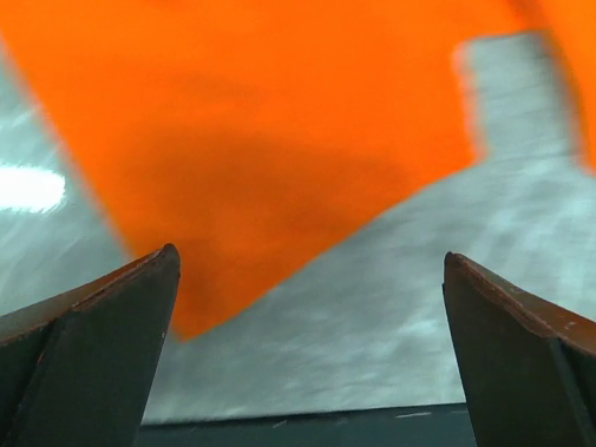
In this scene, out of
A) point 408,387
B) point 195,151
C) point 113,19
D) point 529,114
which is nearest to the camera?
point 113,19

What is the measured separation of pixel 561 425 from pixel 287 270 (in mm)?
148

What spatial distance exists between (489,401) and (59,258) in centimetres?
15.7

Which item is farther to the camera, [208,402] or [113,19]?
[208,402]

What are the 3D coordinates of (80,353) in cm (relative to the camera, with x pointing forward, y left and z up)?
(9.6, 4.4, -2.6)

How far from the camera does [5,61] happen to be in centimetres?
15.8

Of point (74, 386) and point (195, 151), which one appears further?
point (195, 151)

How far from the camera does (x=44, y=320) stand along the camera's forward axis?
3.58 inches

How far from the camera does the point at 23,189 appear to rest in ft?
0.560

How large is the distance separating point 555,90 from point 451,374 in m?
0.166

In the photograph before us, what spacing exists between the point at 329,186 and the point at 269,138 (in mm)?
35

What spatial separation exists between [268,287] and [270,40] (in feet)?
0.346

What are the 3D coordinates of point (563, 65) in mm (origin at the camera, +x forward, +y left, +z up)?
(227, -138, 82)

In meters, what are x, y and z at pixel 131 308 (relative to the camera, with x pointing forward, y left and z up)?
(0.119, 0.041, -0.021)

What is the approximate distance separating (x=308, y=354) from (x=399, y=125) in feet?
0.387

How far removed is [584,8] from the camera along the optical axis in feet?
0.723

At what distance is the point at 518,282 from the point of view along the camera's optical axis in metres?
0.259

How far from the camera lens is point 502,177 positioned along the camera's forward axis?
23.5 cm

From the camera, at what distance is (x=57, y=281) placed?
18.3 cm

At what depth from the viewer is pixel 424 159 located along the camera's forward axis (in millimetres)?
218

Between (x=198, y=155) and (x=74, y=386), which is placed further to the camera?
(x=198, y=155)

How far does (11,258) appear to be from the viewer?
0.578 feet

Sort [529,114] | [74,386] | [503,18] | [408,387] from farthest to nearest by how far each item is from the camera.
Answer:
1. [408,387]
2. [529,114]
3. [503,18]
4. [74,386]
